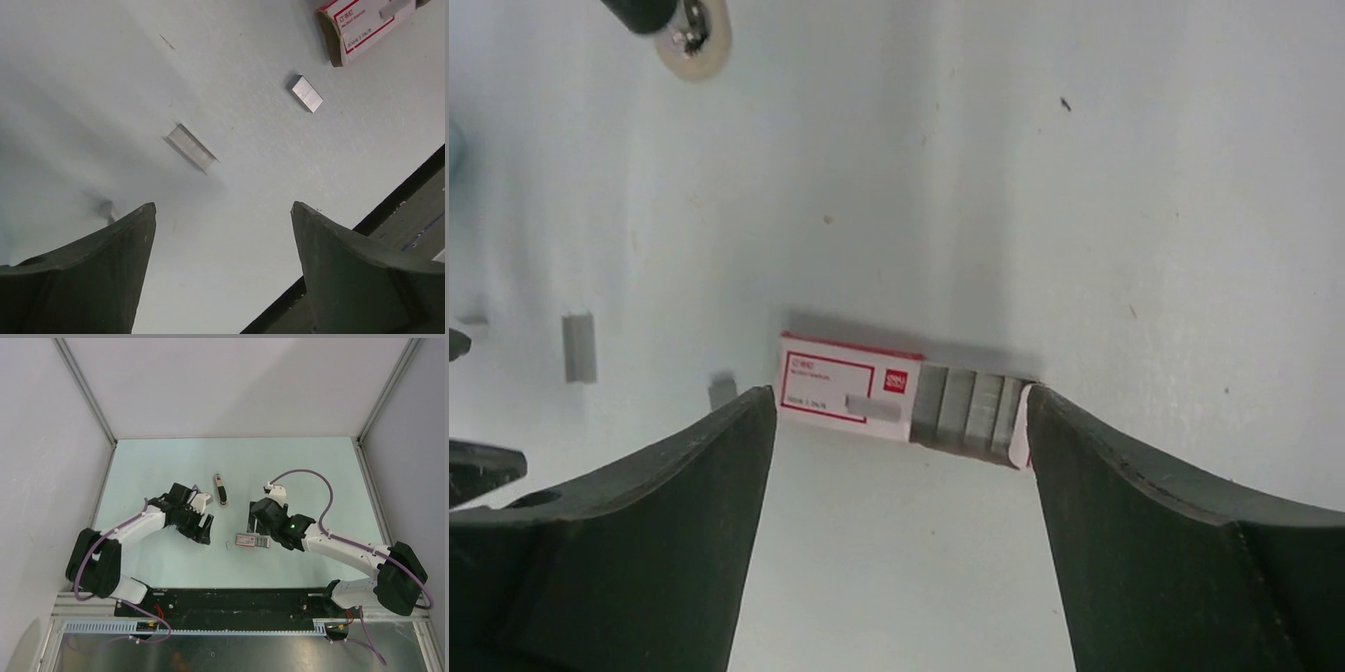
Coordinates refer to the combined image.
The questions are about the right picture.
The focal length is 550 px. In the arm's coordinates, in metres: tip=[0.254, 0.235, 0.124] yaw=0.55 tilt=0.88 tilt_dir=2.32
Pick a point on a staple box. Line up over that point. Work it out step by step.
Staple box: at (848, 388)
Where the gripper would land: (953, 370)
Offset right in the image: about -0.046 m
Offset up in the image: about -0.008 m
Image right, in the arm's axes = (cos(yaw), sin(yaw)) = (cos(0.55), sin(0.55)) = (0.853, 0.523)
Image up, in the arm's axes = (-sin(yaw), cos(yaw)) = (-0.523, 0.853)
Move = offset right * image right + offset up * image up = -0.046 * (0.853, 0.523) + (-0.008) * (-0.523, 0.853) = (-0.035, -0.031) m
Target = tip + move = (0.254, 0.235) + (-0.035, -0.031) = (0.219, 0.204) m
Distance to move = sqrt((-0.035)^2 + (-0.031)^2) = 0.047 m
Lined up before the move (within 0.02 m)? 0.047 >= 0.02, so no
